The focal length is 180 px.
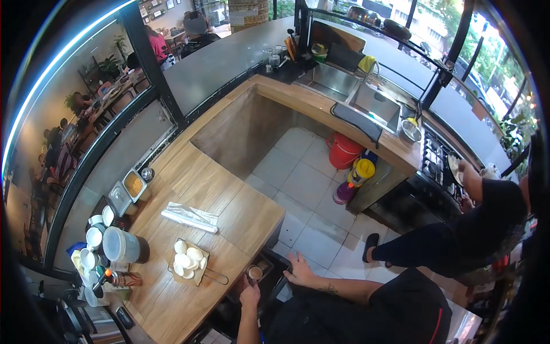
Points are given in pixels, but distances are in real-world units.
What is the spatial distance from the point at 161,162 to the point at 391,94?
65.14 inches

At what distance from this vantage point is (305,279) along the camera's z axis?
56.9 centimetres

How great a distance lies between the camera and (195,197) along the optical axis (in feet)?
2.291

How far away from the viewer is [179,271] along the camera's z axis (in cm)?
52.5

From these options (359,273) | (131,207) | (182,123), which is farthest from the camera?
(359,273)

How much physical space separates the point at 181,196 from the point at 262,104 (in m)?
0.929

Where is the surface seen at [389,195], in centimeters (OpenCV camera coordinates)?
(97.7, 17.6, 124.6)

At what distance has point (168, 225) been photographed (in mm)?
642

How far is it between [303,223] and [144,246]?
4.198 feet

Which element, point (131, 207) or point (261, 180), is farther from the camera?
point (261, 180)

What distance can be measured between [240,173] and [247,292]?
1116 millimetres

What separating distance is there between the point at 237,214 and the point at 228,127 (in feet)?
2.124

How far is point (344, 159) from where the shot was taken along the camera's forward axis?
1.569 metres

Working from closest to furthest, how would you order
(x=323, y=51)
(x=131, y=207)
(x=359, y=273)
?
(x=131, y=207) < (x=323, y=51) < (x=359, y=273)

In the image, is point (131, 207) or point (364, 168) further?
point (364, 168)

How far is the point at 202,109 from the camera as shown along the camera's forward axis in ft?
2.939

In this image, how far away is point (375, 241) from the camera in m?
1.399

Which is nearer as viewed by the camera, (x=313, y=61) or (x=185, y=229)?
(x=185, y=229)

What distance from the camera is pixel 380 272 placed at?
123.6cm

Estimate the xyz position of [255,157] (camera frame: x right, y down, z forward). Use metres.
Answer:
(-0.167, -0.160, 1.665)

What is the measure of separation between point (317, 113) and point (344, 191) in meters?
0.807

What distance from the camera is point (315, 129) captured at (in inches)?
75.38

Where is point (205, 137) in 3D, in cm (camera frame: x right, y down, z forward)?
(-39.2, -21.0, 94.8)
